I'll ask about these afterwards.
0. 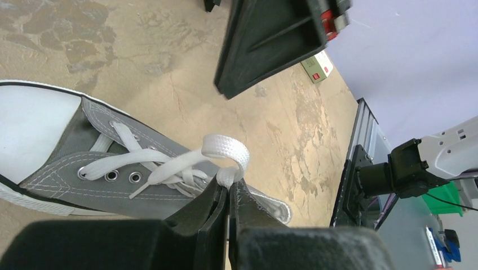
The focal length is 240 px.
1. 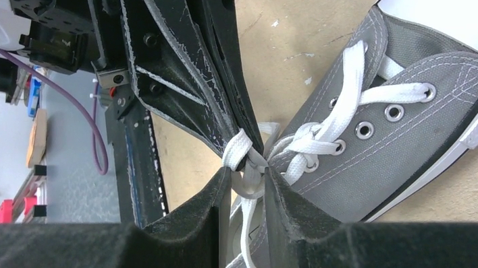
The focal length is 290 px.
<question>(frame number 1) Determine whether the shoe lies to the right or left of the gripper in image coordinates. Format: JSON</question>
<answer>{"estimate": "right"}</answer>
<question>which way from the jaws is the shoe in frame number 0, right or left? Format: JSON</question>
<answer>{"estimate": "left"}</answer>
